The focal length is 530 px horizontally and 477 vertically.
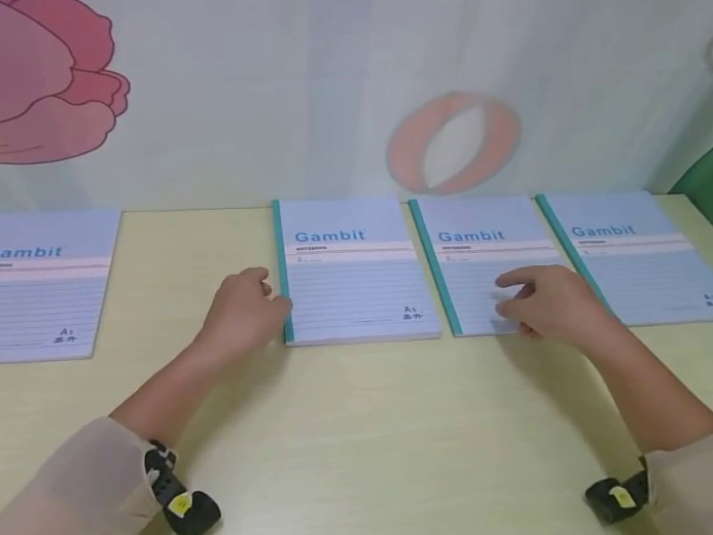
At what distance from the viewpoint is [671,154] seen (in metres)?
0.640

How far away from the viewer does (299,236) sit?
22.07 inches

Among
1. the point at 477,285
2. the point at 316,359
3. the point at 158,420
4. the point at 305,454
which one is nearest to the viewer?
the point at 158,420

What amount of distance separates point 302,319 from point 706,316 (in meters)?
0.399

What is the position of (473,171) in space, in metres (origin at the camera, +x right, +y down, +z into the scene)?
(0.133, -0.121, 0.618)

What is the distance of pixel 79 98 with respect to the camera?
1.508ft

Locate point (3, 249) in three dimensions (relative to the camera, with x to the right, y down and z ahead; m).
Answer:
(-0.360, -0.021, 0.522)

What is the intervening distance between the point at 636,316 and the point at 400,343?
235 millimetres

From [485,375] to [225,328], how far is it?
23.6 cm

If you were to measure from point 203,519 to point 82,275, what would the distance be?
0.292 metres

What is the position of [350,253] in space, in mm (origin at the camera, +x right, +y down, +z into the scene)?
(-6, -16, 553)

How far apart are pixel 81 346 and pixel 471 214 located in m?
0.436

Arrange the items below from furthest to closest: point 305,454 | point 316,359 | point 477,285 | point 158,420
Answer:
point 477,285 > point 316,359 > point 305,454 > point 158,420

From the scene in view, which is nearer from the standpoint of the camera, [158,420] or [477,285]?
[158,420]

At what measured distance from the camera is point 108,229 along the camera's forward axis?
556 mm

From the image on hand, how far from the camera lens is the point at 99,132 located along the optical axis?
1.604 ft

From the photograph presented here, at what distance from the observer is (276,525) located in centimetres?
36.9

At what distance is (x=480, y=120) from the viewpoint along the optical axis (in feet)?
1.838

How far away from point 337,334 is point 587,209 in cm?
37.2

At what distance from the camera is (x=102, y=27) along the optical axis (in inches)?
16.38

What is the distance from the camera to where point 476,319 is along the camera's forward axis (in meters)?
0.513

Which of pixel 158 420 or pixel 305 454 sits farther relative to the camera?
pixel 305 454
